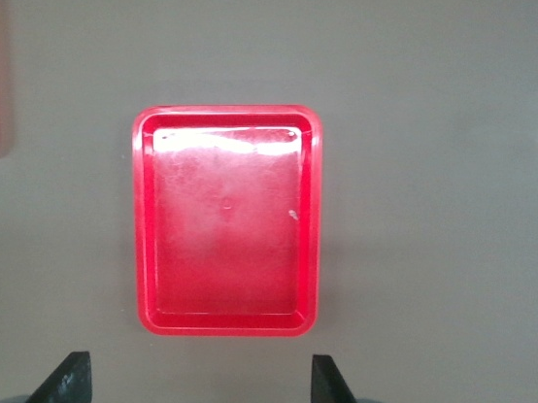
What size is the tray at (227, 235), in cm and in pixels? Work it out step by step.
True size ≈ 33.4 cm
Edges: (227, 106), (227, 335)
Size in pixels = 335 − 106 = 229 px
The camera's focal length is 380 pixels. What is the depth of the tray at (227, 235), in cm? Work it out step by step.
Distance = focal length × true size / size in pixels = 380 × 33.4 / 229 = 55.4 cm
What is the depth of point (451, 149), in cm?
54.7
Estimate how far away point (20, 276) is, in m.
0.590
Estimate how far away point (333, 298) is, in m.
0.579
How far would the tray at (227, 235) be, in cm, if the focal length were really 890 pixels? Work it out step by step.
Distance = focal length × true size / size in pixels = 890 × 33.4 / 229 = 129.8 cm
